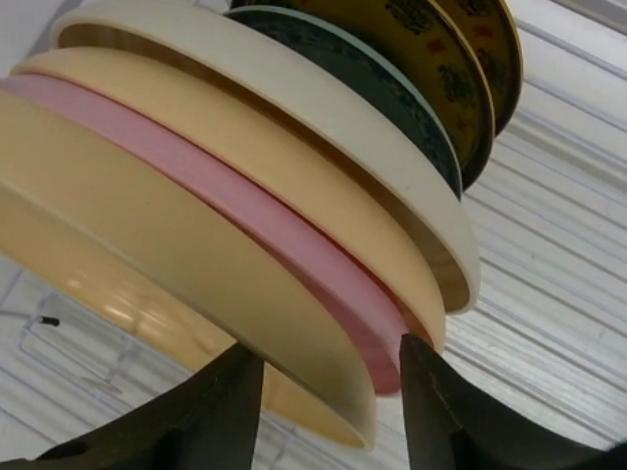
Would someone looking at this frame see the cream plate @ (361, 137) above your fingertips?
yes
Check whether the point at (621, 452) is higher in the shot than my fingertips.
no
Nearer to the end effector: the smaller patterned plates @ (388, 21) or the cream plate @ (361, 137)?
cream plate
